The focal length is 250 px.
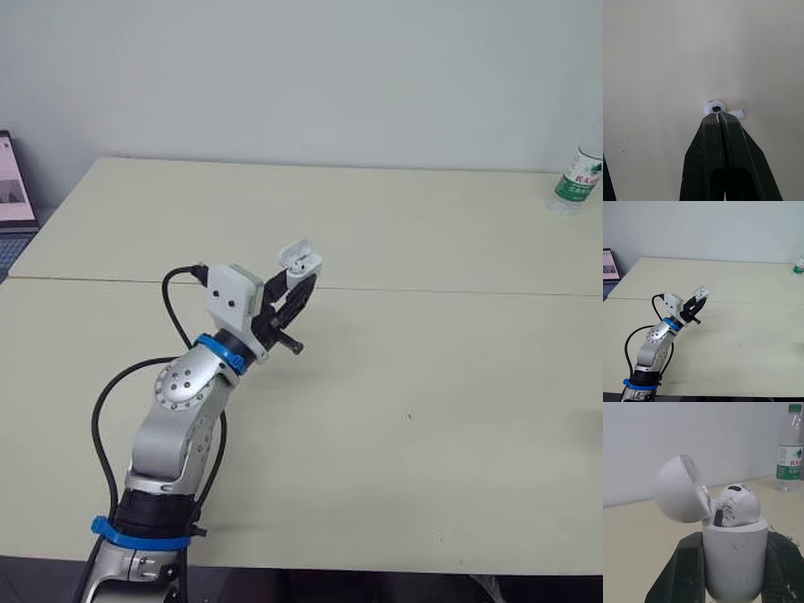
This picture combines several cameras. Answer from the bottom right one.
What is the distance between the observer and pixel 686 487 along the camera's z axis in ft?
0.23

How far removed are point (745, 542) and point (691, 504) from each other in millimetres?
19

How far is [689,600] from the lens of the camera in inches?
2.39

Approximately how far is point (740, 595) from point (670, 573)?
24 mm

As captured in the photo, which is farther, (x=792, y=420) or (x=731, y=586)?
(x=792, y=420)

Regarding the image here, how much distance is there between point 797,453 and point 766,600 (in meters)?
0.67

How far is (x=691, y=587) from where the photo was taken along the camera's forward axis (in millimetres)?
63

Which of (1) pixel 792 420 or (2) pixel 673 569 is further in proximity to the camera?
(1) pixel 792 420

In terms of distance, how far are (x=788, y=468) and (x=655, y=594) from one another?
693 mm

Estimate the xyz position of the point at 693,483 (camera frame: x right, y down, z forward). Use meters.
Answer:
(-0.003, -0.005, 0.072)

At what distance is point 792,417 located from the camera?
67.9cm

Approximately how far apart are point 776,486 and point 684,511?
2.399ft

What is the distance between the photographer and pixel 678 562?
0.07 m

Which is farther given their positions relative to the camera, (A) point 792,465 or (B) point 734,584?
(A) point 792,465

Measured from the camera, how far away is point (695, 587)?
63 millimetres

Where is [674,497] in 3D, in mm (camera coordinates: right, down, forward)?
(-8, -1, 72)

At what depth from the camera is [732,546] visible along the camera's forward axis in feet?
0.24

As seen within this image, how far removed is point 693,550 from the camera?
0.08m

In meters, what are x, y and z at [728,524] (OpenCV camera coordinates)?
(0.007, 0.007, 0.075)

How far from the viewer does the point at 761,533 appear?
0.07 meters

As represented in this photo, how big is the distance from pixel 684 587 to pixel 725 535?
0.02 m
